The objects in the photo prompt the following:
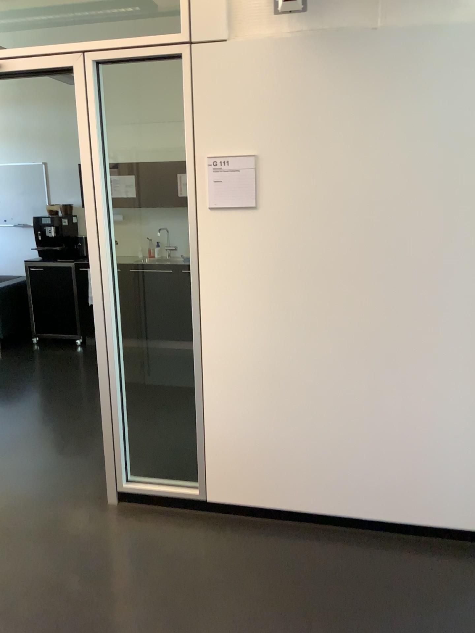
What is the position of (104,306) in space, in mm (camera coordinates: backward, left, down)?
(-2492, 625, -14)

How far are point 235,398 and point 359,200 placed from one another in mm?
1046

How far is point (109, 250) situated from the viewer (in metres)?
2.44

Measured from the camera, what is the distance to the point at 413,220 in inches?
83.7

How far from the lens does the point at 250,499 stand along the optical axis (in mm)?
2568

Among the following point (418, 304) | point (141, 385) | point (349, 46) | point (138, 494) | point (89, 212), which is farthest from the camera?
point (141, 385)

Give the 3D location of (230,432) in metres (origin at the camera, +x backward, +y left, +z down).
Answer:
(-2.51, 0.03, 0.59)

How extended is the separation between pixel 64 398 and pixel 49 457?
3.23 feet

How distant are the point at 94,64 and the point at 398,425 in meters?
2.06

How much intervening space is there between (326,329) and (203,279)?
0.59 m

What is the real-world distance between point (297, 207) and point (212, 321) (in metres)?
0.63

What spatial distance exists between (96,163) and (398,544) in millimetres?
2147

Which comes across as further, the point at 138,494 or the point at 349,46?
the point at 138,494

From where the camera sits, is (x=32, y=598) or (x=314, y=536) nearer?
(x=32, y=598)

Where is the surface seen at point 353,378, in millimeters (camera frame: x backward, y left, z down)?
(-2326, -516, 303)

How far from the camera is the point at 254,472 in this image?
8.31ft

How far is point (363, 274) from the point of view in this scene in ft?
7.27

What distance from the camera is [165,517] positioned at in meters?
2.57

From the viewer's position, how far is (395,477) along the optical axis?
238cm

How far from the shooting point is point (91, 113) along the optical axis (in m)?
2.29

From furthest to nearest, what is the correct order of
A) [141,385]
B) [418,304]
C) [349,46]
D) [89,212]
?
[141,385] > [89,212] > [418,304] > [349,46]

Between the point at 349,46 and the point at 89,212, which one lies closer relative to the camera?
the point at 349,46

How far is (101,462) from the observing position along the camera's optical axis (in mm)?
2994
